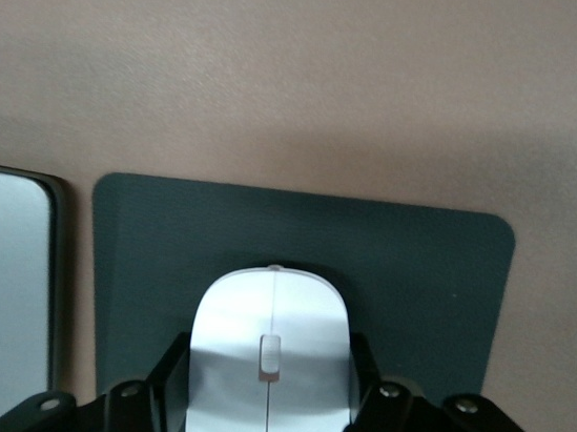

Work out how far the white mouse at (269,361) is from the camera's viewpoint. 14.6 centimeters
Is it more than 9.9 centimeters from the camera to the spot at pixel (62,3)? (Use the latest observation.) yes
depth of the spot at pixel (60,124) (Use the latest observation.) 15.7 centimeters
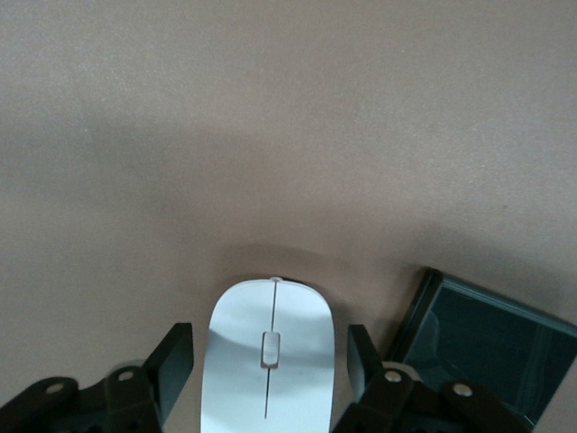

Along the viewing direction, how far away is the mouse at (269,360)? 14.4 centimeters
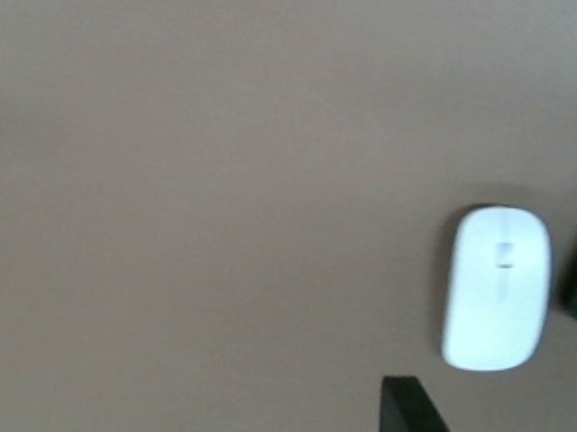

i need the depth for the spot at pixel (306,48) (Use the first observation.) 14.2 centimeters
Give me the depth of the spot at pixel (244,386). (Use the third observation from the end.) 14.7 centimeters
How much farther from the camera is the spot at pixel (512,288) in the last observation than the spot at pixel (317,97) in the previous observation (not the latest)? 33.7 centimeters
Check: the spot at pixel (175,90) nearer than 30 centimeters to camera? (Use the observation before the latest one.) yes
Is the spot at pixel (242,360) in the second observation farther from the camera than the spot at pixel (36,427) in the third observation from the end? yes
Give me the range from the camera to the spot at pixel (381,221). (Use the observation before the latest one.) 15.6 centimeters
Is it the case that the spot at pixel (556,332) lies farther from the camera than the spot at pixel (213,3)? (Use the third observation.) yes
